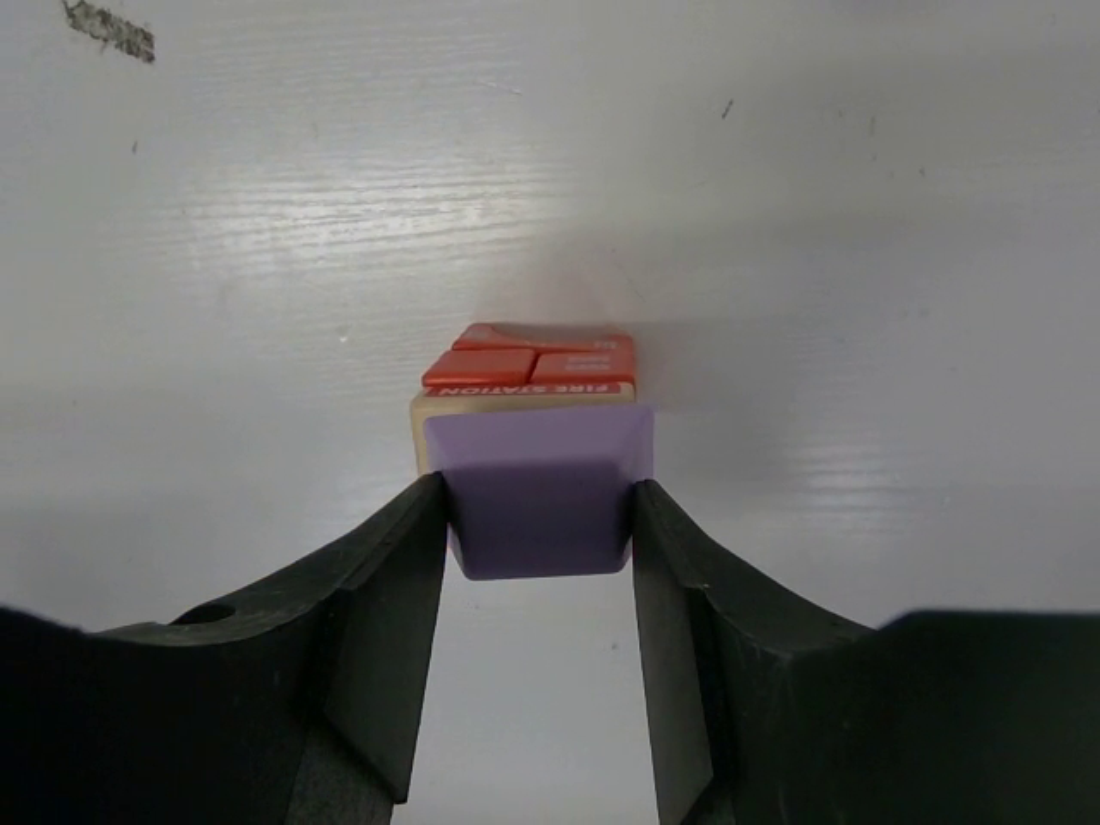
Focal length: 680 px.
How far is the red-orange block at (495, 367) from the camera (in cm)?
20.2
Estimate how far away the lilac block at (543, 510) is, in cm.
14.6
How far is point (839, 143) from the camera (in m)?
0.218
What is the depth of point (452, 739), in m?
0.305
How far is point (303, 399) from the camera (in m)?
0.259
